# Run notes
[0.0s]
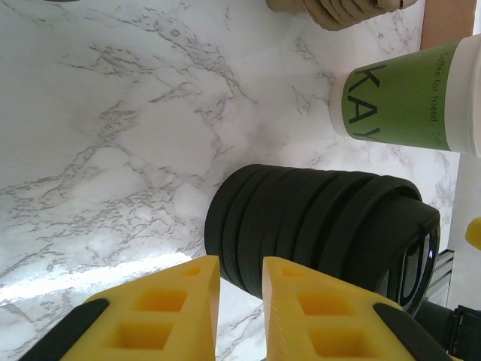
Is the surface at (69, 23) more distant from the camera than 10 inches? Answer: No
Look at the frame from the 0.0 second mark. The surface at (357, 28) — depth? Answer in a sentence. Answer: Its depth is about 11.2 inches.
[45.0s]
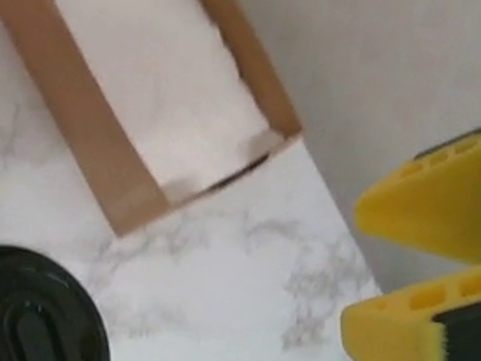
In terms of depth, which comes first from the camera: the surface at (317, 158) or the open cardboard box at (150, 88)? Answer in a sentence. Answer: The nearer one is the open cardboard box at (150, 88).
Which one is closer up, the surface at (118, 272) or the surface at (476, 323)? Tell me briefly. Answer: The surface at (476, 323), it seems.
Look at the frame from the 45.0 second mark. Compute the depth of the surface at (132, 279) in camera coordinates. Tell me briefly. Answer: 18.7 inches from the camera.
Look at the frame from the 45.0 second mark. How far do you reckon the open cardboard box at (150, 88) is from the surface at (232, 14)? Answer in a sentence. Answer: My estimate is 5.4 inches.
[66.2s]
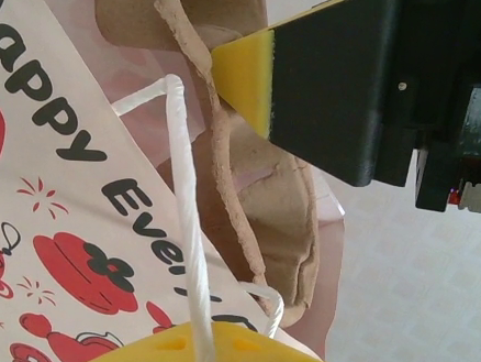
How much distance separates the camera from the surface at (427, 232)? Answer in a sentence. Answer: I'd estimate 22.5 inches.
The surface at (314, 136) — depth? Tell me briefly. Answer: 5.5 inches or so.
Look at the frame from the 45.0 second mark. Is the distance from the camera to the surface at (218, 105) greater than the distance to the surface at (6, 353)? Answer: Yes
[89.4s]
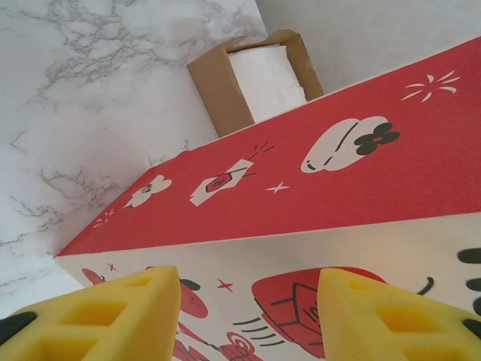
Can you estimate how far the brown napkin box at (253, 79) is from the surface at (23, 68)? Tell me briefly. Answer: About 10.0 inches apart.
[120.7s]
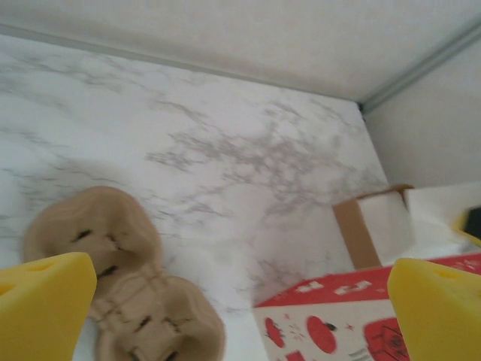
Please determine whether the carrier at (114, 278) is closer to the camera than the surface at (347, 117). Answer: Yes
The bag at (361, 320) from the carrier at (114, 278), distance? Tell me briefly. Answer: Roughly 9.1 inches.
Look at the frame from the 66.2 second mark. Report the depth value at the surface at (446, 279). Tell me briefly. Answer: 22.7 inches, roughly.
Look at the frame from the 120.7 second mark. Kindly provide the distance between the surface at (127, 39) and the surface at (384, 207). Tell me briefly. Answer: approx 21.9 inches
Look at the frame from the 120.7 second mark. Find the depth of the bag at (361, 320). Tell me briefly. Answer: About 10.3 inches.
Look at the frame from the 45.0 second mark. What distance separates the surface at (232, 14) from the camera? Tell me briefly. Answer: Around 24.4 inches.
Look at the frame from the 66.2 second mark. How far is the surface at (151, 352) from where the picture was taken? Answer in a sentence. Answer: The surface at (151, 352) sits about 2.9 inches away.
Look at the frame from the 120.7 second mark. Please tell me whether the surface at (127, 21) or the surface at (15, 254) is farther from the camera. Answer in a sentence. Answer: The farther one is the surface at (127, 21).
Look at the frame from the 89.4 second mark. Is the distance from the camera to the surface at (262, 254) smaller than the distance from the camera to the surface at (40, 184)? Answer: Yes
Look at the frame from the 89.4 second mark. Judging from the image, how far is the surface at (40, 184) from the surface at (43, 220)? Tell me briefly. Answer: ~1.0 inches
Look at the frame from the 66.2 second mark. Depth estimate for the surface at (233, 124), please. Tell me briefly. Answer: 6.4 inches from the camera.
